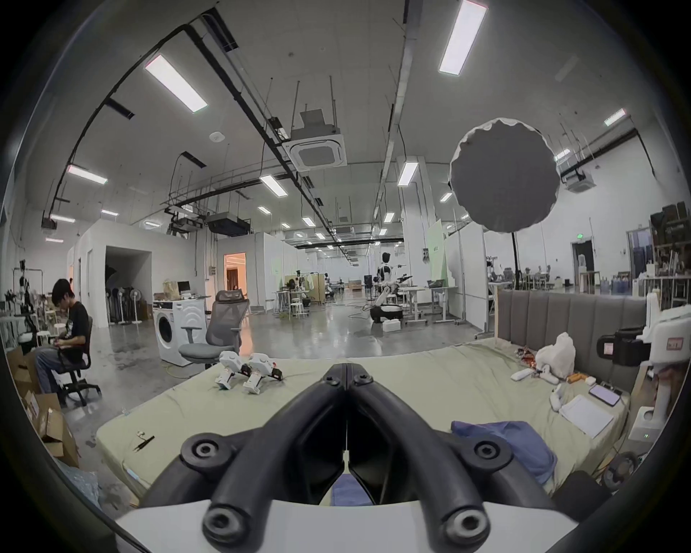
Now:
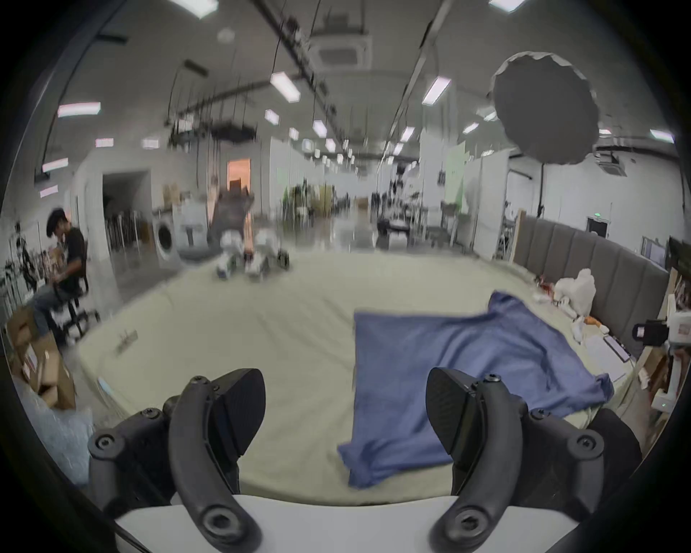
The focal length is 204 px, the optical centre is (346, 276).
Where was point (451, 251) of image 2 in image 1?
[445, 327]
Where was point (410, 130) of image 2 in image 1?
[391, 211]
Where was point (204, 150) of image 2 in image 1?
[202, 240]
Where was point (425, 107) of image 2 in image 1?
[402, 188]
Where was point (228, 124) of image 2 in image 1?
[224, 217]
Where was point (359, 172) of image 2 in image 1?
[349, 256]
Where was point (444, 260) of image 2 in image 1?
[427, 355]
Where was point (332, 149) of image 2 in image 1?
[321, 237]
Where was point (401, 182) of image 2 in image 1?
[387, 269]
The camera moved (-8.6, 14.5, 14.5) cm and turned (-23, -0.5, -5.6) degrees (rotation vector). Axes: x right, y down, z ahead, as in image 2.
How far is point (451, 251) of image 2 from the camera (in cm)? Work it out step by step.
Match in image 1: (445, 327)
Lens distortion: too large to triangulate
Depth ≈ 345.3 cm
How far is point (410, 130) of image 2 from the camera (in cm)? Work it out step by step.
Match in image 1: (391, 211)
Lens distortion: too large to triangulate
Depth ≈ 579.0 cm
